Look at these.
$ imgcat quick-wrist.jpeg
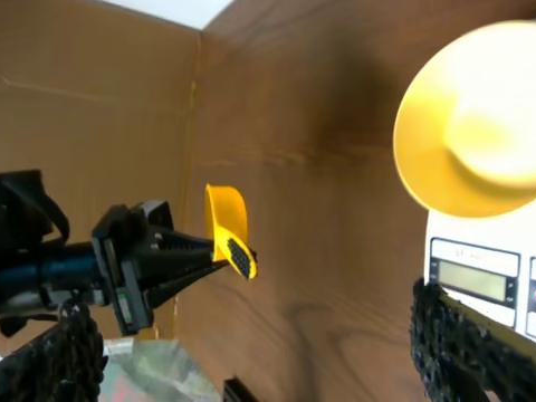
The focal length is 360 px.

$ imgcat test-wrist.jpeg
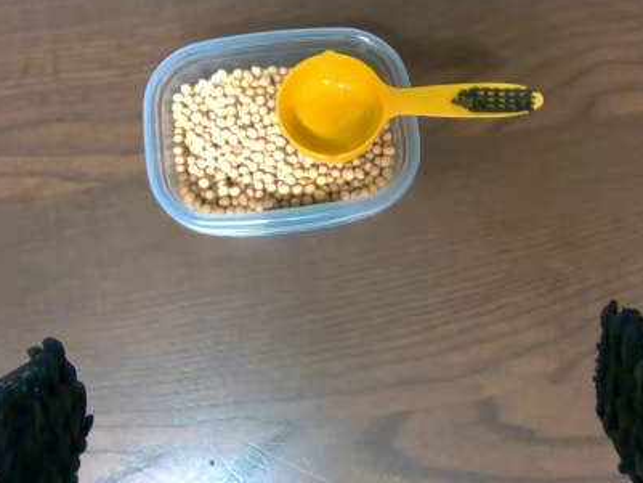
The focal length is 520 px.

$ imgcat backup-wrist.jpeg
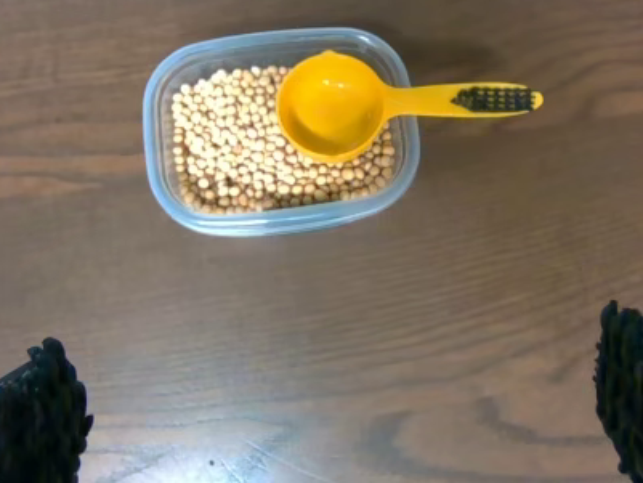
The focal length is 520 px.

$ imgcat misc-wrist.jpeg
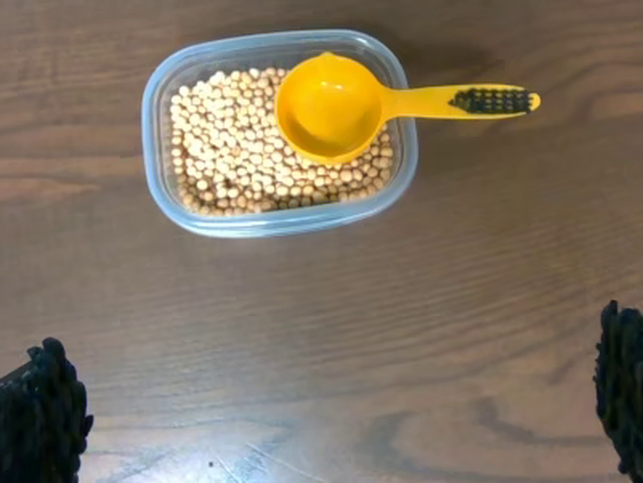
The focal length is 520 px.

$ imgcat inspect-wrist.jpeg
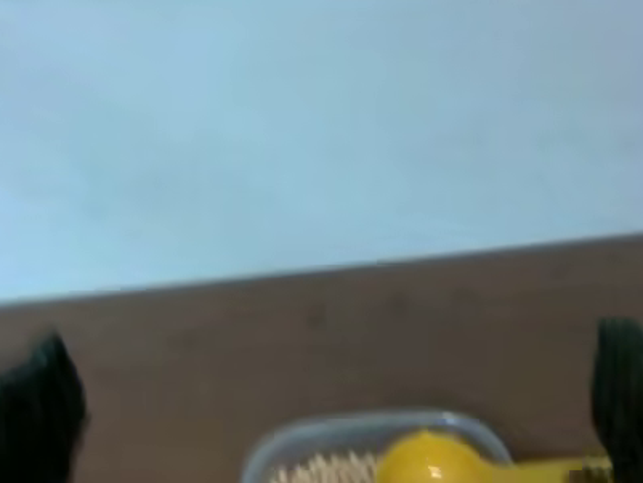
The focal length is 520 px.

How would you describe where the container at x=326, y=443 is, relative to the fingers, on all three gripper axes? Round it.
To get to the container at x=326, y=443: 0.00 meters to the right, 0.21 meters down and 0.16 meters forward.
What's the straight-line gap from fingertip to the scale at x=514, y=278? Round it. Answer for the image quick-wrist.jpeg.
My estimate: 0.25 meters.
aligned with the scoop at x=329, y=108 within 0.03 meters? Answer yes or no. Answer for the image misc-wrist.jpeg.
yes
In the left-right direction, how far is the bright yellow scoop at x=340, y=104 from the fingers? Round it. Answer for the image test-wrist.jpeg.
About 0.01 meters to the right, I think.
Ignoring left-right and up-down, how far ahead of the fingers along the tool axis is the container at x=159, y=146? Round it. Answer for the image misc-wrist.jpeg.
Around 0.22 meters to go.
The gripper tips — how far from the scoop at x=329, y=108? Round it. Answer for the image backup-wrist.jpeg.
The gap is 0.24 meters.
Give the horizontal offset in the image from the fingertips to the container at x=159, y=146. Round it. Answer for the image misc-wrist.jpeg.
Looks like 0.10 meters to the left.
